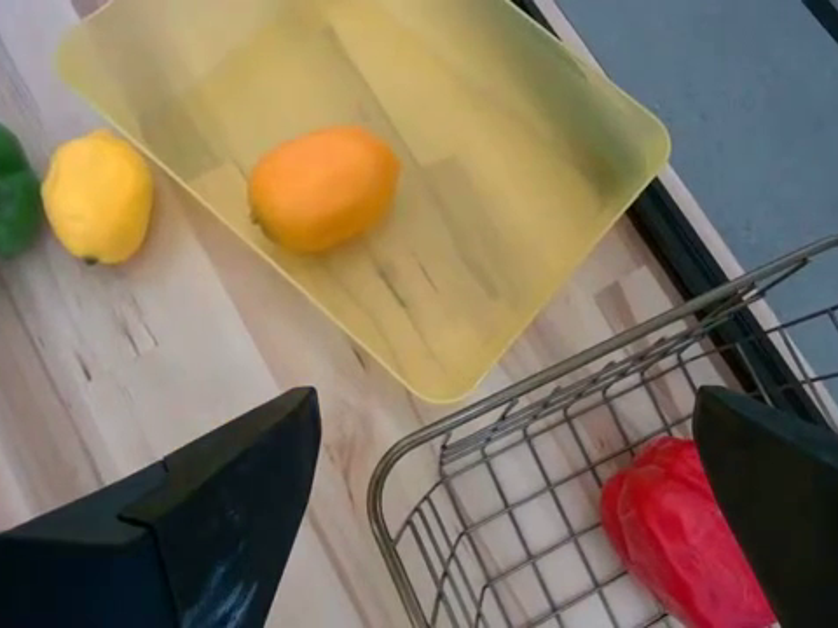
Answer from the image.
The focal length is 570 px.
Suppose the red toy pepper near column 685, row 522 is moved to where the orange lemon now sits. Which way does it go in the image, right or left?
left

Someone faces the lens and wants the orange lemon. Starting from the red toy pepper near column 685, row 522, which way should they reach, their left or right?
right

